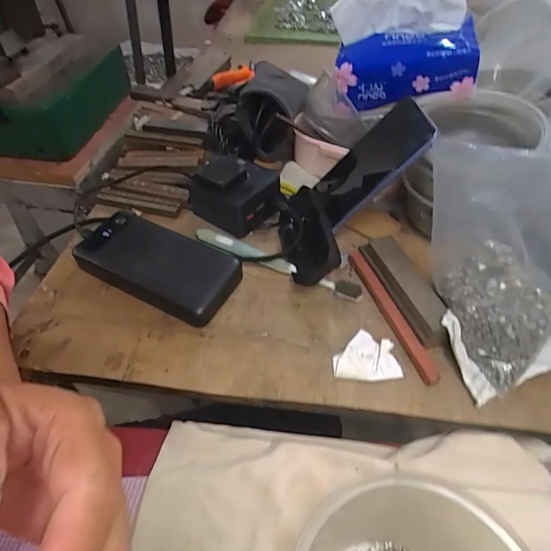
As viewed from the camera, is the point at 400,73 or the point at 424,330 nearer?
the point at 424,330

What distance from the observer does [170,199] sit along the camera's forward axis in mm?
473

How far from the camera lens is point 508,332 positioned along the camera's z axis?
0.314 metres

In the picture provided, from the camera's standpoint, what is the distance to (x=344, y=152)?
17.45 inches

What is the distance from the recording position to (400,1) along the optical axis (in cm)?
40.3

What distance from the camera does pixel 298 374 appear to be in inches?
13.29

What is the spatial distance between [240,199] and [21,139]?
39.7cm

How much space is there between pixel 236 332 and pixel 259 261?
8.2 cm

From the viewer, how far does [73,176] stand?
1.913ft

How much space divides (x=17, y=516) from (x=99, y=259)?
0.250 meters

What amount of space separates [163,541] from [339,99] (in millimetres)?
436

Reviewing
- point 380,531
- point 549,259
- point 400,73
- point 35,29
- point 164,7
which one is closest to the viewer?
point 380,531

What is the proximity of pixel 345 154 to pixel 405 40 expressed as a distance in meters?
0.130

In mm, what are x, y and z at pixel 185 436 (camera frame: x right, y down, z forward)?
(-72, 129, 336)

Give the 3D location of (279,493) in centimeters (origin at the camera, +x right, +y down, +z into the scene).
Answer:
(0.3, 15.7, 30.2)

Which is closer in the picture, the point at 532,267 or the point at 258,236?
the point at 532,267

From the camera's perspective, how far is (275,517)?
0.966 feet

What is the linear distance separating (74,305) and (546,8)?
57.4 centimetres

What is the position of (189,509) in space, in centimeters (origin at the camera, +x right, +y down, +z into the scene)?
(-6.2, 16.6, 30.0)

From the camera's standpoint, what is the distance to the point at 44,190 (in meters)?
0.598

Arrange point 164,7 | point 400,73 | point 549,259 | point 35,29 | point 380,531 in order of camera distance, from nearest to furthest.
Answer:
point 380,531 < point 549,259 < point 400,73 < point 35,29 < point 164,7

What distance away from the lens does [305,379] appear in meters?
0.335

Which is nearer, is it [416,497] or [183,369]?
[416,497]
